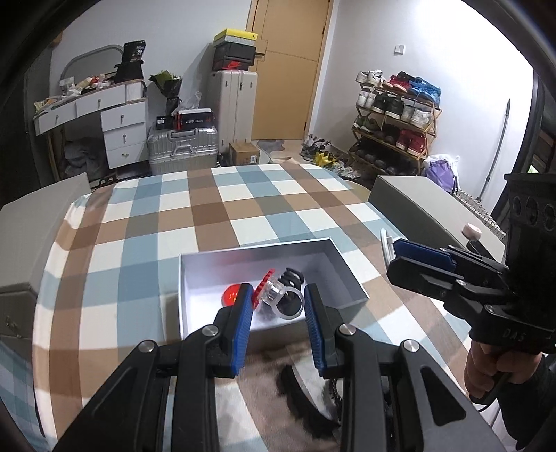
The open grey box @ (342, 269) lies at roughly 23.9 cm from the camera.
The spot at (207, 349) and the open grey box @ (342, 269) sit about 19.7 cm from each other.
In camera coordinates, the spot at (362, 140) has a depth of 158.8 cm.
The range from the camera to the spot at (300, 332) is 19.1 cm.
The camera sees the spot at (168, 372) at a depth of 6.1 cm.
